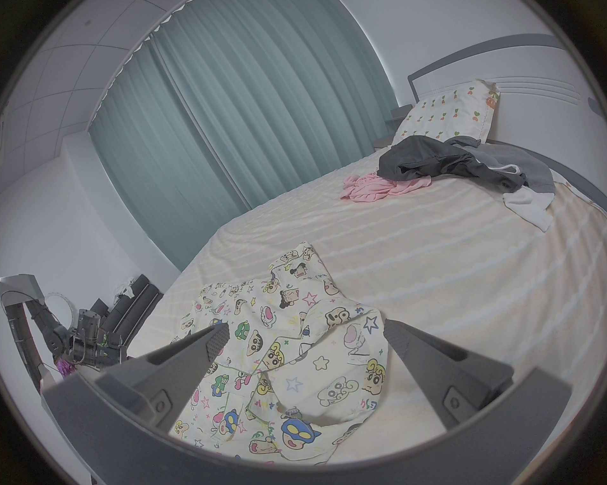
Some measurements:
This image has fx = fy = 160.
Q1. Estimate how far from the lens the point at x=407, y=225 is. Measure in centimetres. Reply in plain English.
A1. 35.5 cm or so.

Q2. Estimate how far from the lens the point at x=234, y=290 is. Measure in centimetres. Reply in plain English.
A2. 48.5 cm or so.

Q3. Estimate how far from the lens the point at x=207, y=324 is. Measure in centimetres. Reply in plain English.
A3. 39.8 cm or so.

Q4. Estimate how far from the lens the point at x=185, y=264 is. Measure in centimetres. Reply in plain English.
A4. 211.0 cm or so.

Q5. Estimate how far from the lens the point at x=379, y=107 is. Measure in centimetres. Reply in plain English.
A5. 113.9 cm or so.

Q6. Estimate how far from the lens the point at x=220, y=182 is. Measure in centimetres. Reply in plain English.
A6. 146.4 cm or so.

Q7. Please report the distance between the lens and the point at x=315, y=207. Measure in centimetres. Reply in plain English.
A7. The depth is 71.3 cm.

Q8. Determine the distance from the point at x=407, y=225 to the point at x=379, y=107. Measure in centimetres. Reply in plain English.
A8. Around 147.4 cm.

